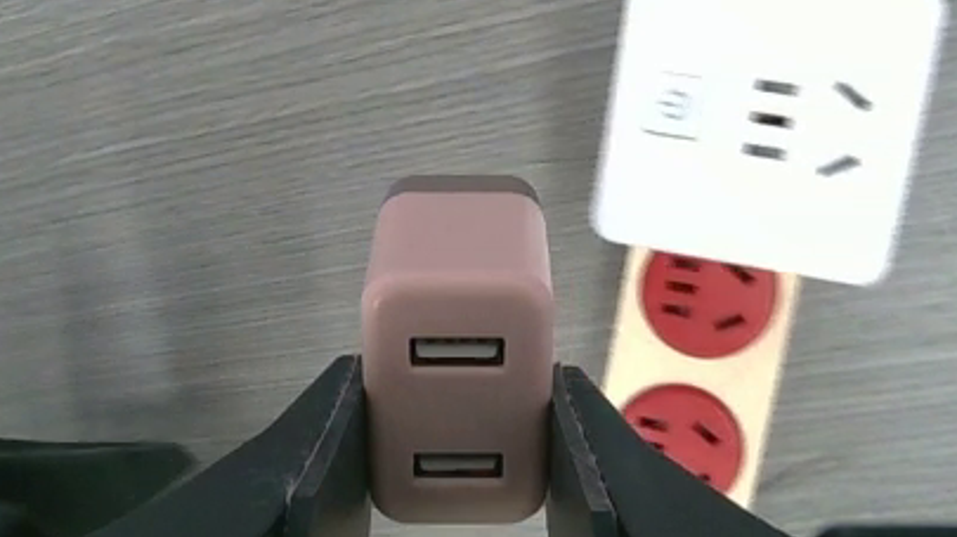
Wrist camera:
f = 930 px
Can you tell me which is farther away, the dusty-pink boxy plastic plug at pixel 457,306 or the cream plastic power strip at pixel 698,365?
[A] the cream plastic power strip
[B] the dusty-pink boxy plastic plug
[A]
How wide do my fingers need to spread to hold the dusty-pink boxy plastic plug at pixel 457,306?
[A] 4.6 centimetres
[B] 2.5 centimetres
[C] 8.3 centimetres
[B]
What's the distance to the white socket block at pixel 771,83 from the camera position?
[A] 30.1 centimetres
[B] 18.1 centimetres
[B]
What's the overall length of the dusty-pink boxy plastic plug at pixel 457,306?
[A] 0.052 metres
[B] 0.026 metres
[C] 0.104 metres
[A]
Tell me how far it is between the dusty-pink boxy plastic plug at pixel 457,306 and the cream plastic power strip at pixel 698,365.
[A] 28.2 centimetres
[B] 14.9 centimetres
[B]
